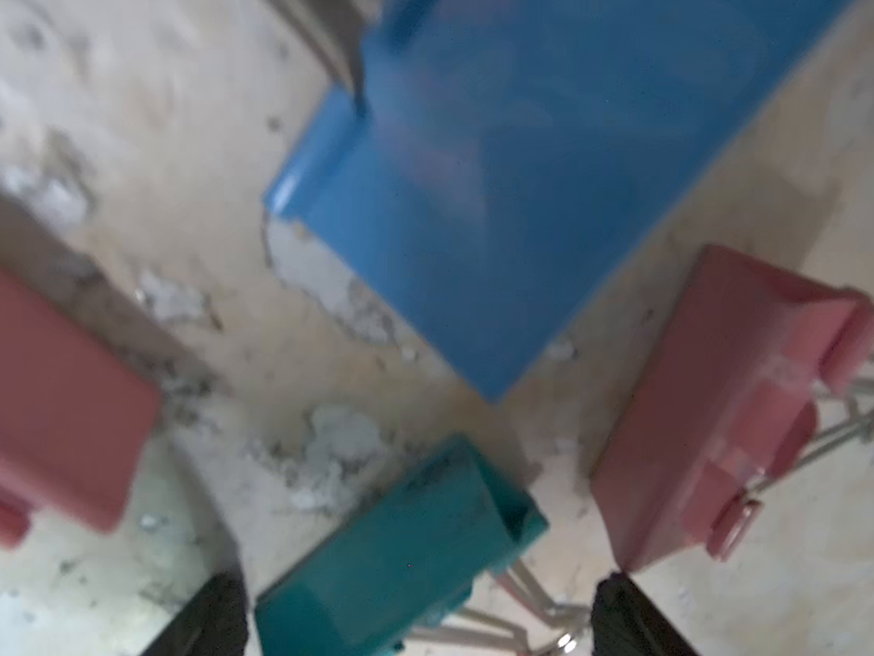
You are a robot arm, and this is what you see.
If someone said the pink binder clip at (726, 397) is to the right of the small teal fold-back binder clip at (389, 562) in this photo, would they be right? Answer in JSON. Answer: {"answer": "yes"}
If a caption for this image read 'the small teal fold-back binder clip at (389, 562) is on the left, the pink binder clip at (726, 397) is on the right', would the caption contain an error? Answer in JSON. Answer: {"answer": "no"}
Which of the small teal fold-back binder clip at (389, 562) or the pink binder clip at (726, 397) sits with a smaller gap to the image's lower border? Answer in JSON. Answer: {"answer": "the small teal fold-back binder clip"}
